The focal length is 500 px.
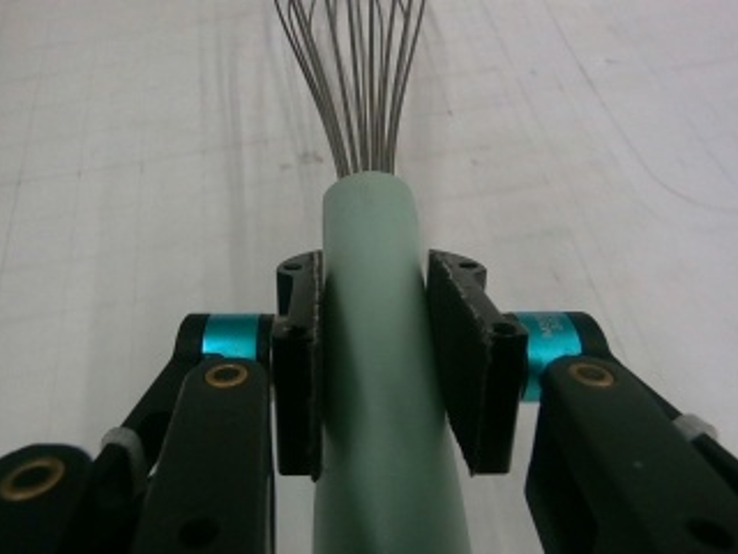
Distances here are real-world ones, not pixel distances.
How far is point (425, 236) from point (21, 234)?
0.460 feet

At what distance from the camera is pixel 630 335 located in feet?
0.484

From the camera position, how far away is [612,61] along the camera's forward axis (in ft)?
0.658

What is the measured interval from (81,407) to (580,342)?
0.434ft

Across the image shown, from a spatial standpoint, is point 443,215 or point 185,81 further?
point 185,81

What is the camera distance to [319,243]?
163mm

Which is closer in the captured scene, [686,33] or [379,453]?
[379,453]

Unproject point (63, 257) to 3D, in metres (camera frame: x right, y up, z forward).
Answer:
(-0.104, 0.007, 0.160)

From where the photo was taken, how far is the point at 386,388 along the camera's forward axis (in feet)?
0.248

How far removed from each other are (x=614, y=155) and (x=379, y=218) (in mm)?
121

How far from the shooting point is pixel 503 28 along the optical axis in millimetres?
211

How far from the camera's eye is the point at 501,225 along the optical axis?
0.543 feet

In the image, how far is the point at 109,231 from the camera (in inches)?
6.51

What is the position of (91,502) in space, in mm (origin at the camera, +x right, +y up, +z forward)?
(-26, -21, 45)

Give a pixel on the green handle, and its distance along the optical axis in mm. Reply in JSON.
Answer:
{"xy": [388, 347], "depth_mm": 79}

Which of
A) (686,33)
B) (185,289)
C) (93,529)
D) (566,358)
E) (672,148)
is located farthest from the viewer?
(686,33)

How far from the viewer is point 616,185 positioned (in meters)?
0.172

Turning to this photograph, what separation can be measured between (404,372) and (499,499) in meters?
0.065
